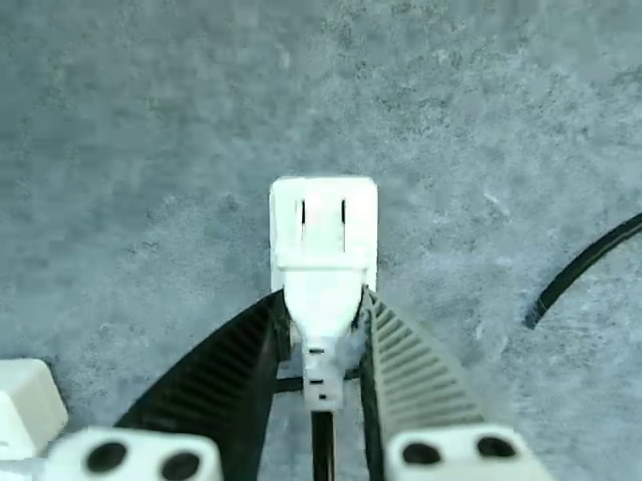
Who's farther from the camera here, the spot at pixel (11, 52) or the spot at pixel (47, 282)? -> the spot at pixel (47, 282)
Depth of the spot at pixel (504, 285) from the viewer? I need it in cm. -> about 12.4 centimeters
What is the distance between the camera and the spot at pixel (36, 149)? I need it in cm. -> about 11.4 centimeters
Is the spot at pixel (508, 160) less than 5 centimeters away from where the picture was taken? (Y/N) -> N
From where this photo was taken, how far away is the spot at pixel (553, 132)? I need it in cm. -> about 10.8 centimeters
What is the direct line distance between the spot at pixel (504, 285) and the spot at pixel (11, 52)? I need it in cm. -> about 13.6 centimeters
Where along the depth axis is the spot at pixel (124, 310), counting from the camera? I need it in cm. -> about 13.1 centimeters
